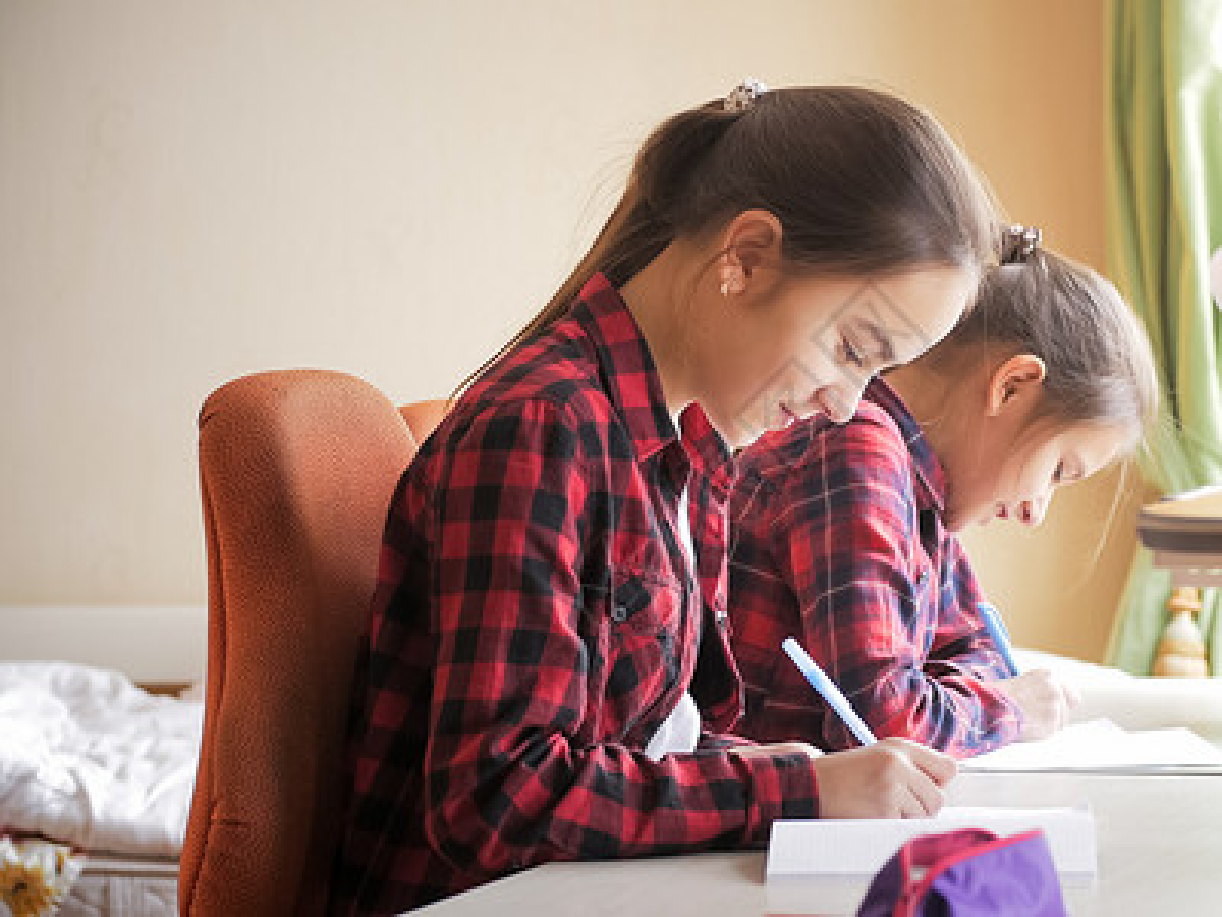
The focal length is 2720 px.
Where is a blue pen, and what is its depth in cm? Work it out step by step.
Position in the image: (829, 692)
Opposite edges: (783, 640), (872, 741)
Size in the image = √((872 - 783)² + (741 - 640)²) = 135 px
Physical size ≈ 9.9 cm
Distance = focal length × physical size / size in the image = 2720 × 9.9 / 135 = 199.5 cm
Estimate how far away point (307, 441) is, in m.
1.92
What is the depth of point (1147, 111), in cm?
377.1
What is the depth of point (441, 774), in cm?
176.7
